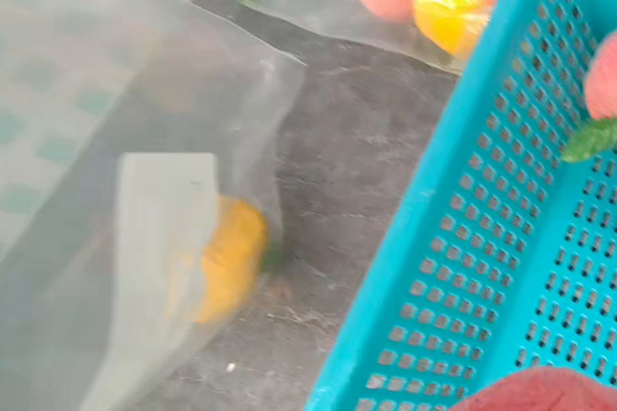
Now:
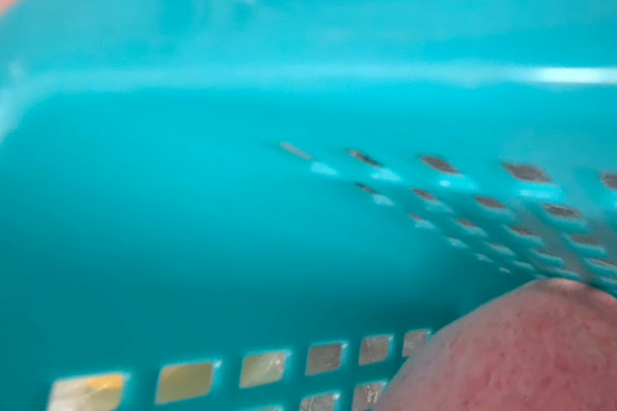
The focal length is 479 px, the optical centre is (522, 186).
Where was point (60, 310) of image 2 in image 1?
out of view
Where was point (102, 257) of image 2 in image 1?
out of view
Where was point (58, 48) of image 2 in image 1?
out of view
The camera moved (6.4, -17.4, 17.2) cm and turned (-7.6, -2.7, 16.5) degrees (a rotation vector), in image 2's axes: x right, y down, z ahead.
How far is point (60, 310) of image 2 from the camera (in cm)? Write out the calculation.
In image 1: out of view, so can't triangulate
Depth ≈ 7.3 cm
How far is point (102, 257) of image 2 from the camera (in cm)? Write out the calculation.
In image 1: out of view, so can't triangulate
Depth ≈ 7.6 cm
